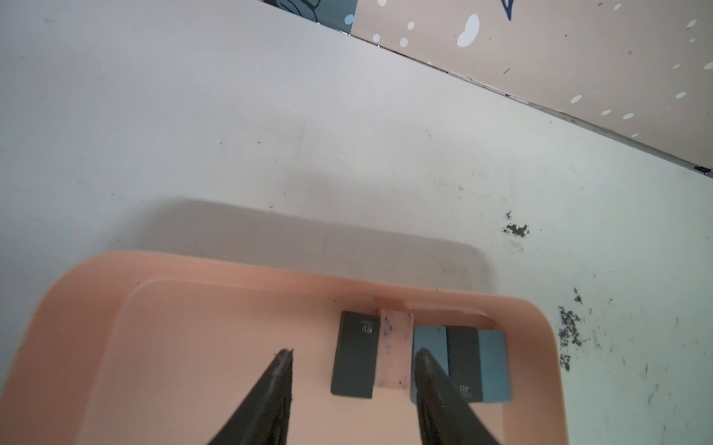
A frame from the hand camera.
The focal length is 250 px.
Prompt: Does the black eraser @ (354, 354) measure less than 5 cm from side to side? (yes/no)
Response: Yes

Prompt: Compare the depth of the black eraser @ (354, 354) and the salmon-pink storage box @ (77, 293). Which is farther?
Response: The black eraser

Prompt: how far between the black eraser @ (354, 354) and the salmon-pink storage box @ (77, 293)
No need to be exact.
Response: About 0.14 m

